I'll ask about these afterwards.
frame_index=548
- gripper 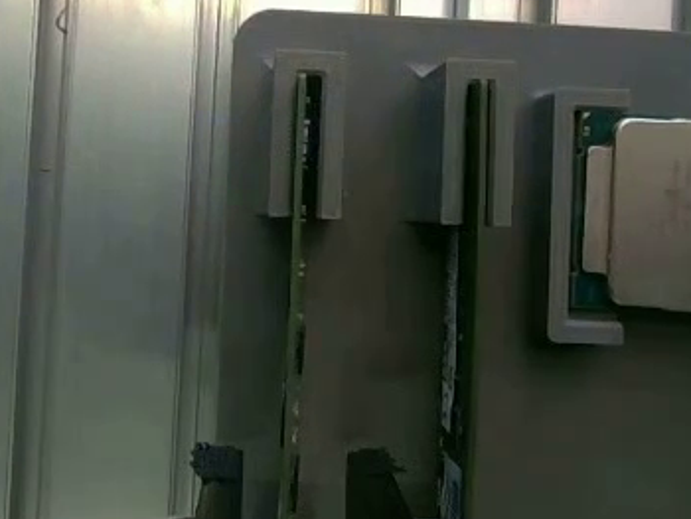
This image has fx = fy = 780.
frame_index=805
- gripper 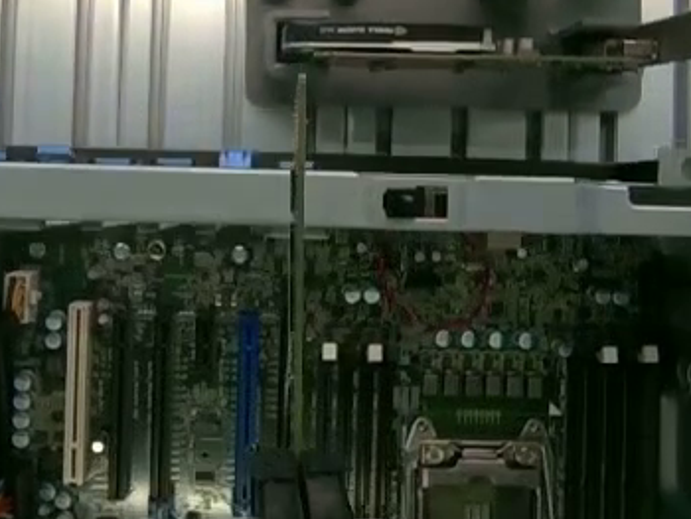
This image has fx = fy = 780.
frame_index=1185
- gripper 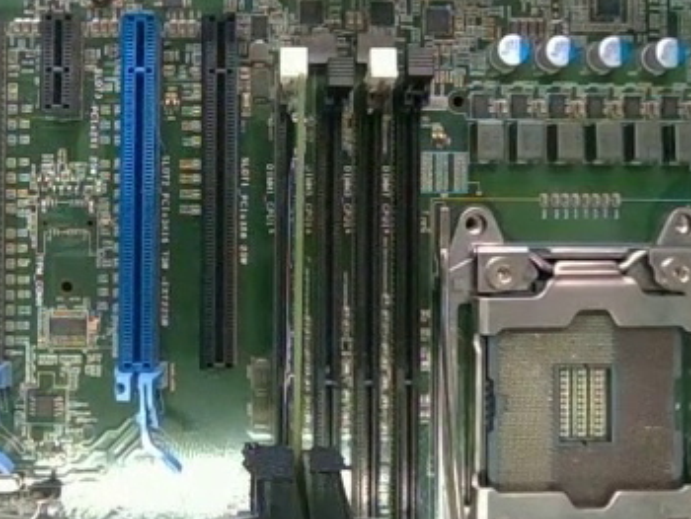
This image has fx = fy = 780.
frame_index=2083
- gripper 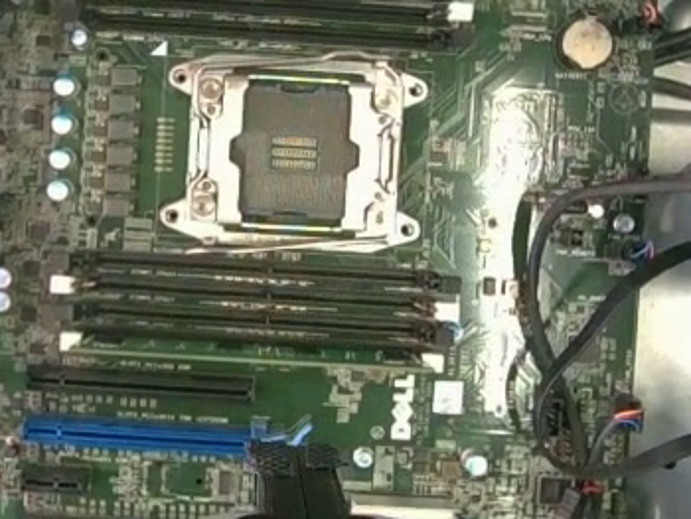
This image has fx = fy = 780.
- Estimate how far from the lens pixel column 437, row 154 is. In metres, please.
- Roughly 0.321 m.
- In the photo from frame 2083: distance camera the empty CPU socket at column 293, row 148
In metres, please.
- Roughly 0.312 m.
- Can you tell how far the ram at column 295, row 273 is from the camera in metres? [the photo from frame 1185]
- Roughly 0.203 m.
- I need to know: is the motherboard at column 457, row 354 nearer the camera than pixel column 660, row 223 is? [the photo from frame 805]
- No.
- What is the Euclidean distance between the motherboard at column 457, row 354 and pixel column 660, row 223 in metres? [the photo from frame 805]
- Roughly 0.153 m.
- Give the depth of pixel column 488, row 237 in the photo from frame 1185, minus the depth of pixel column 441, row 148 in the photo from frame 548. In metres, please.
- 0.047 m.
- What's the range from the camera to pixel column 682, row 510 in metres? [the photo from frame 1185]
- Roughly 0.222 m.
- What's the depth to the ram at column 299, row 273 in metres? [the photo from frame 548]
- Roughly 0.166 m.
